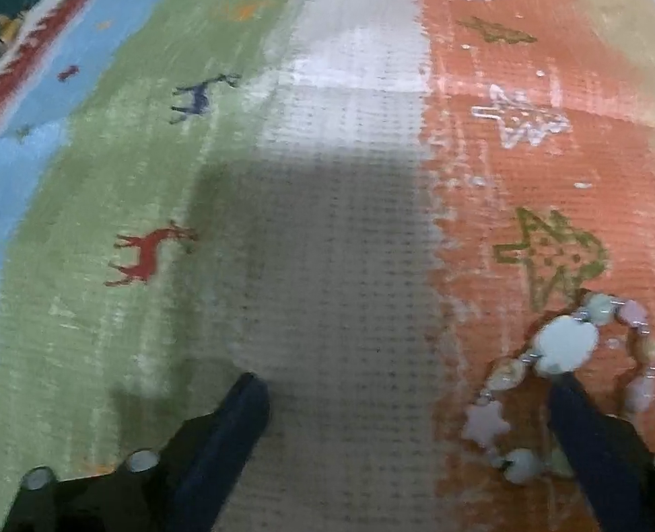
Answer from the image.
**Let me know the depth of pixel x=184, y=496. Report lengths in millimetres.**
68 millimetres.

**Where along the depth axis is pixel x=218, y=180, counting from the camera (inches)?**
6 inches.

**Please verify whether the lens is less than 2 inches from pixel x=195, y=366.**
No.

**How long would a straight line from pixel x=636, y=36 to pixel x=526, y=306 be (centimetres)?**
22 centimetres.

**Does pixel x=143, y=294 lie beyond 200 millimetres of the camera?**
No.

